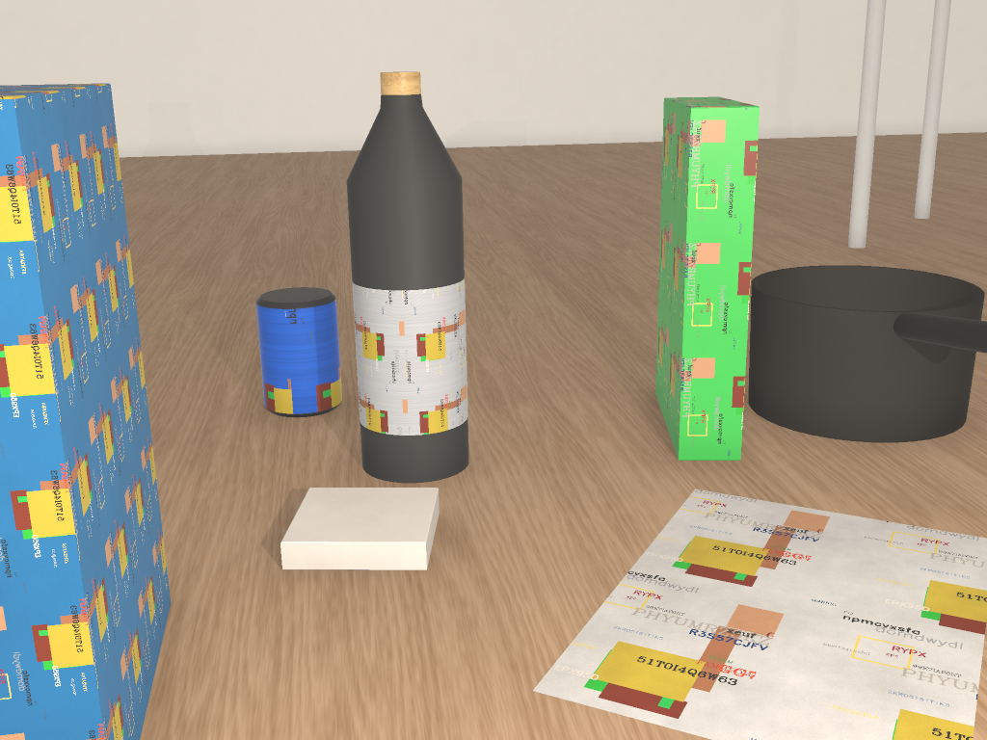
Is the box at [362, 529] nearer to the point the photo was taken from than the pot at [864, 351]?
yes
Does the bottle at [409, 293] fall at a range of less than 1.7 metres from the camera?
yes
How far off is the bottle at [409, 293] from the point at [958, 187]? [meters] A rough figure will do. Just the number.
2.12
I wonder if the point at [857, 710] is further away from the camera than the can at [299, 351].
no
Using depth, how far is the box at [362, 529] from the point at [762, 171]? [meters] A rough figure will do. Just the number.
2.43
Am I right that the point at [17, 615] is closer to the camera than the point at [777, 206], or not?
yes
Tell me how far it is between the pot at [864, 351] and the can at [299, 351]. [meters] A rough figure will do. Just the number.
0.49
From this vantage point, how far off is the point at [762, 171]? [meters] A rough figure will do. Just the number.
2.90
